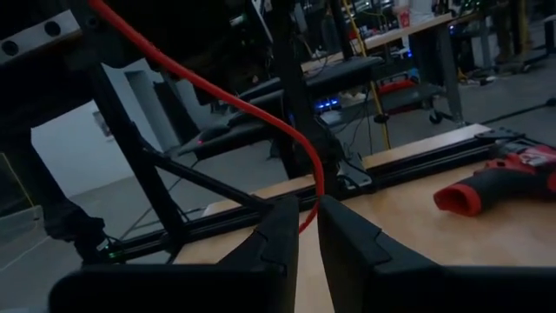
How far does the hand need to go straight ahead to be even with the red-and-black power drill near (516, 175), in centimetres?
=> 26.7
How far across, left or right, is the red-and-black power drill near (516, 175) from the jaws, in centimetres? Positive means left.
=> -32.3
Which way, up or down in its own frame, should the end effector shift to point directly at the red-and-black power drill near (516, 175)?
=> down
